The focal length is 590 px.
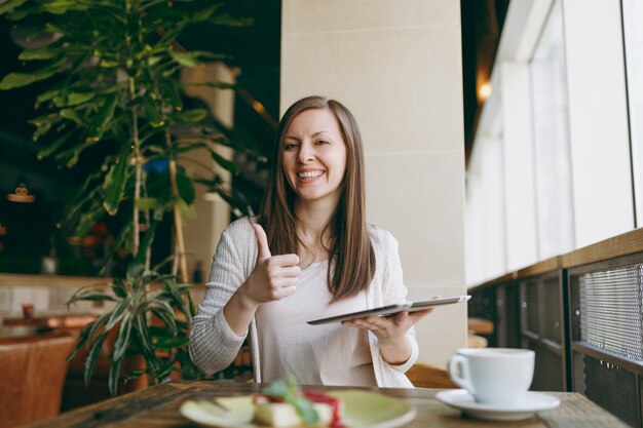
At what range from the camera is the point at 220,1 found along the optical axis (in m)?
4.23

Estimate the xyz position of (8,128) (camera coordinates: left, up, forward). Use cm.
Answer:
(466, 127, 877)

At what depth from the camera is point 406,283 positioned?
228cm

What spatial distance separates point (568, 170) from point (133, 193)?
2.42 m

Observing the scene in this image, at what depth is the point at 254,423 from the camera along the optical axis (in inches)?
27.6

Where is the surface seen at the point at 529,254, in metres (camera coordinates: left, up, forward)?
(-2.00, -0.38, 5.66)

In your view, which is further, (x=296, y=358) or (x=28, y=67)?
(x=28, y=67)

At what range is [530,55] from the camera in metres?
5.00

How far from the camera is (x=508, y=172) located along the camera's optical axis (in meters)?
5.81

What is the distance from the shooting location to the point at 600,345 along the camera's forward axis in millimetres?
1945

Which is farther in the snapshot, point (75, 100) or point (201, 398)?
point (75, 100)

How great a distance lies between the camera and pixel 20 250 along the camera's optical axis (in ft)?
33.5

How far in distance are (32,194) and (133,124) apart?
24.1 feet

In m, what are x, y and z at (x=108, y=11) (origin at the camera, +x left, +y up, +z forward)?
(0.92, 0.87, 2.54)

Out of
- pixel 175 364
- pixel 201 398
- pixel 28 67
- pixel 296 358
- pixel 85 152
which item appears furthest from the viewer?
pixel 85 152

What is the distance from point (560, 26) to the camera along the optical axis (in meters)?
3.85

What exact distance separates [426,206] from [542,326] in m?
1.17

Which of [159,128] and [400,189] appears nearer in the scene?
[400,189]

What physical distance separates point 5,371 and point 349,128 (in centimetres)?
199

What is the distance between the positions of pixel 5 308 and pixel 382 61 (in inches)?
211

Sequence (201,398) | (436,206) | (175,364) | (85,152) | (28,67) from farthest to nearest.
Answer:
1. (85,152)
2. (28,67)
3. (175,364)
4. (436,206)
5. (201,398)

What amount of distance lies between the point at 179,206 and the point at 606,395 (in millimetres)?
1980

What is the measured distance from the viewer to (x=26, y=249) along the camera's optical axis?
10.3 meters
